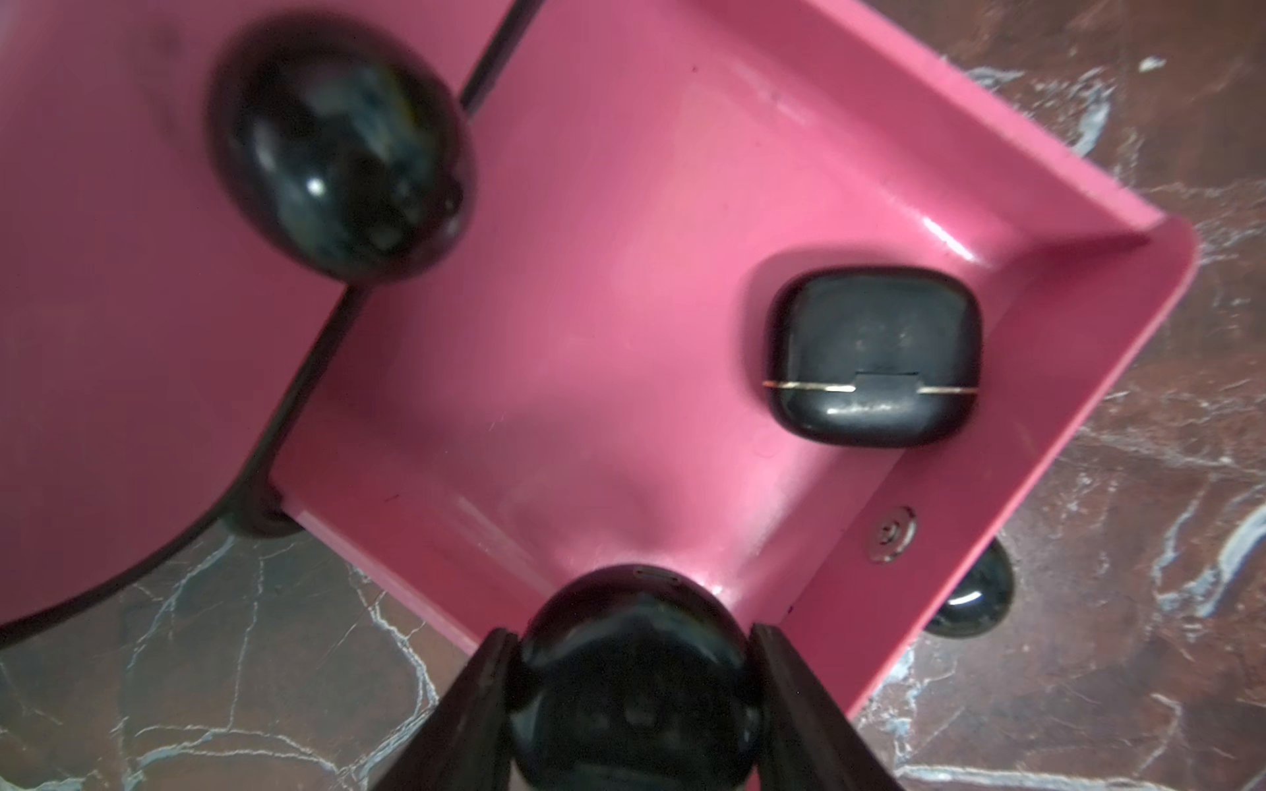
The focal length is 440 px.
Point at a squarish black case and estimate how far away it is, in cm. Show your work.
Position in the image: (874, 357)
Opposite edges: (772, 350), (979, 363)
Size in the image = √((979 − 772)² + (363 − 350)²) = 207 px
Real size ≈ 4.9 cm
Distance from the camera = focal length × real size ÷ size in the image = 440 × 4.9 ÷ 207 = 10.4 cm
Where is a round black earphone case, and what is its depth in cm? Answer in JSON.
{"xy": [634, 685], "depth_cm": 7.0}
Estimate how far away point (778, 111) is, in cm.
12.7
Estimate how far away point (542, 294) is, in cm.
14.0
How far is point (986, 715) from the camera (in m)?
0.138
